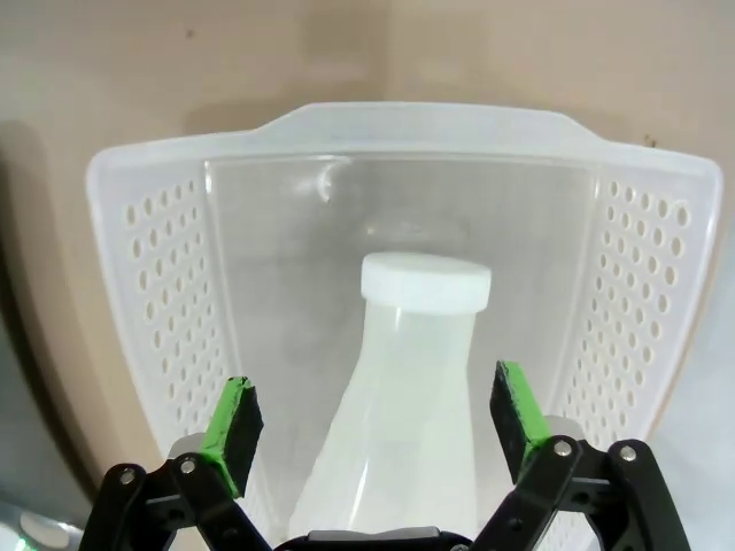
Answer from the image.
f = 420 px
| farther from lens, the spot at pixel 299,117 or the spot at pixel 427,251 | spot at pixel 427,251 |
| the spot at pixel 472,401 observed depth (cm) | 23 |
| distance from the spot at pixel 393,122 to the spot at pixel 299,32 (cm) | 9 |
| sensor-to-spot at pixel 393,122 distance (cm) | 10 |
